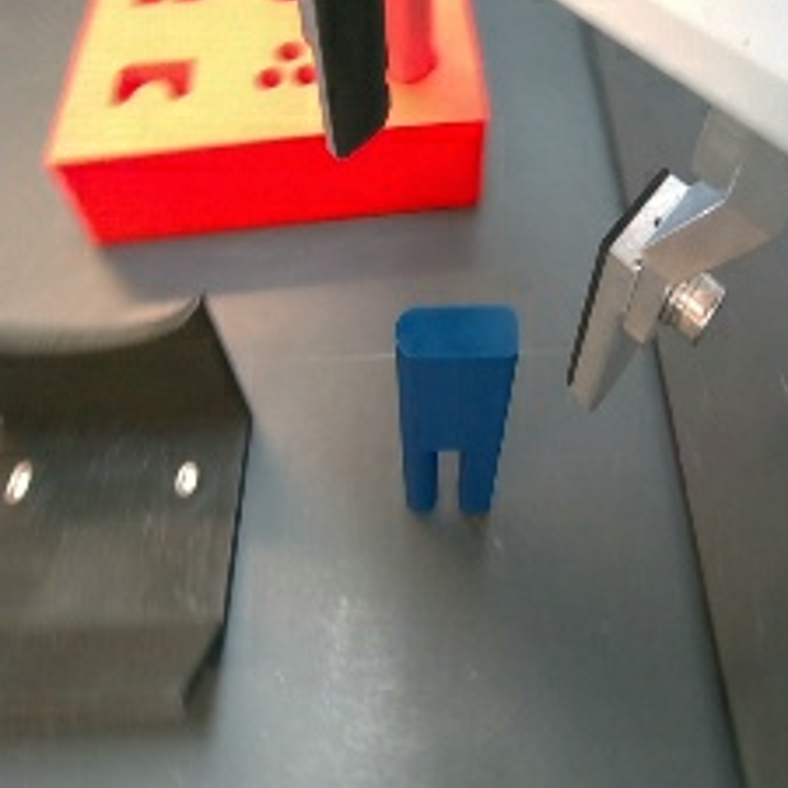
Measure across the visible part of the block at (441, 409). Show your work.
True size ≈ 3.7 cm
Edge pixels: (401, 409), (506, 409)
Size in the image = 506 - 401 = 105 px
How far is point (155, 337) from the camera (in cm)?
21.7
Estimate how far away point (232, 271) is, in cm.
31.0
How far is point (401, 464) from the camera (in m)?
0.262
